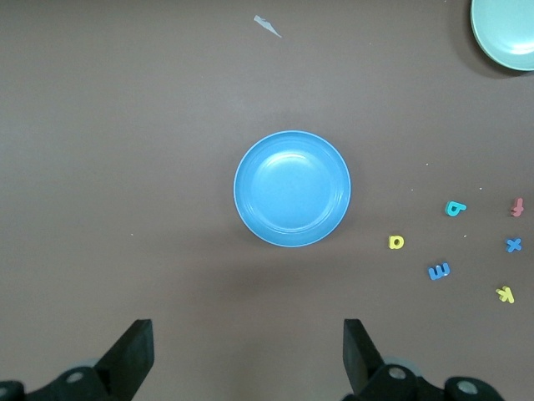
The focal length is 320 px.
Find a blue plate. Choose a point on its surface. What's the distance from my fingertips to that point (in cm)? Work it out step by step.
Where the fingertips would meet: at (249, 326), depth ≈ 16.4 cm
Blue plate: at (292, 183), depth ≈ 56.1 cm
Ahead = object depth - fingertip depth = 56.1 - 16.4 = 39.7 cm
Right of the fingertips ≈ 5.0 cm
Down from the fingertips ≈ -9.8 cm
Straight-line distance = √(ahead² + right² + down²) = √(39.7² + 5.0² + (-9.8)²) = 41.2 cm
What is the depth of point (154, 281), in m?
0.59
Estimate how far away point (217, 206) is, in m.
0.57
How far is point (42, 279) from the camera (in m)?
0.59
